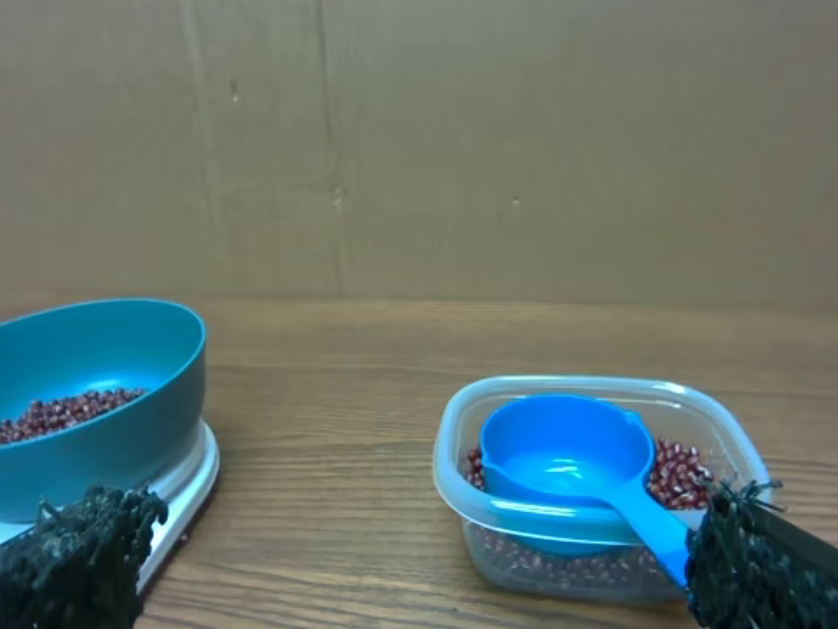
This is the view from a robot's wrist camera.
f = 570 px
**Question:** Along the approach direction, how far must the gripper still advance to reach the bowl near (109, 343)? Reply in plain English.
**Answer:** The bowl near (109, 343) lies ahead of the gripper tips, along the gripper axis, by 28.1 cm.

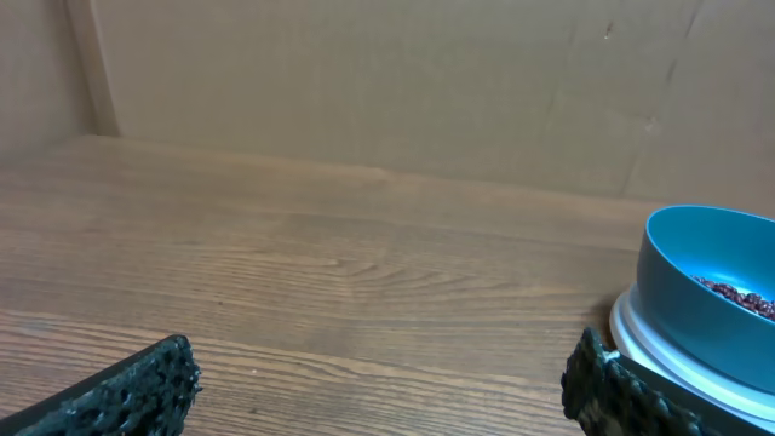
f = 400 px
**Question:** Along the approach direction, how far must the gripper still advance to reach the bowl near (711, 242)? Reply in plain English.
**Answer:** The bowl near (711, 242) lies ahead of the gripper tips, along the gripper axis, by 23.8 cm.

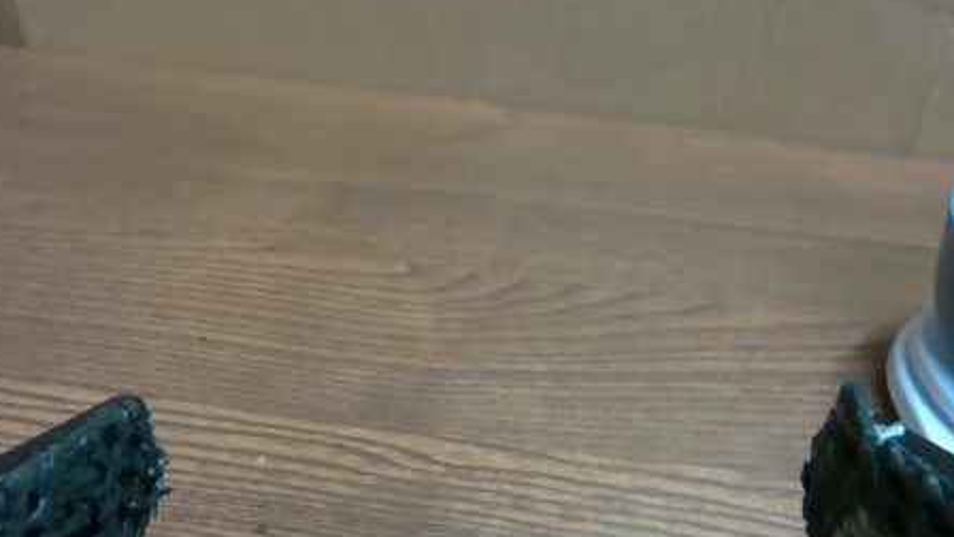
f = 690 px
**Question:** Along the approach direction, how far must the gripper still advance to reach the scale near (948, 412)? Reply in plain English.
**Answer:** The scale near (948, 412) lies ahead of the gripper tips, along the gripper axis, by 15.5 cm.

